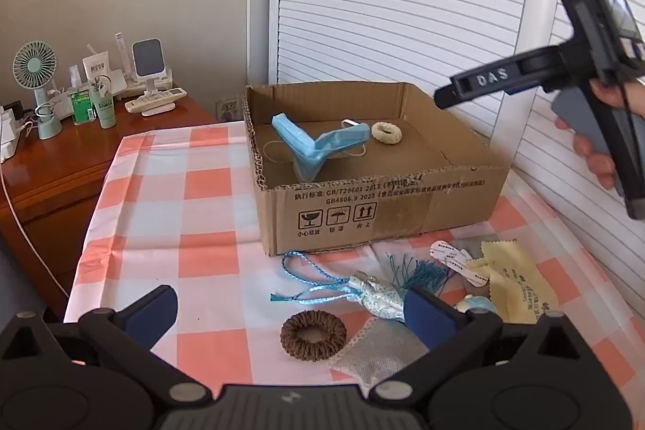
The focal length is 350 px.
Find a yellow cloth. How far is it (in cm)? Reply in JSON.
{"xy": [520, 292], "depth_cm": 25.4}
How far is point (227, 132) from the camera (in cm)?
50.0
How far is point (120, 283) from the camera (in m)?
0.284
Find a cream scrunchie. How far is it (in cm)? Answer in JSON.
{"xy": [384, 132], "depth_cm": 48.0}
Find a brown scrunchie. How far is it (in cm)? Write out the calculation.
Position in the image: (298, 347)
Edges: (280, 335), (346, 335)
Apparent size = 346 - 280 = 66 px
Real size ≈ 4.8 cm
Distance from the camera = focal length · real size / apparent size = 350 · 4.8 / 66 = 25.5 cm
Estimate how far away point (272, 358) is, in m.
0.243
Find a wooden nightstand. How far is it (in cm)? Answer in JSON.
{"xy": [55, 177], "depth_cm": 50.7}
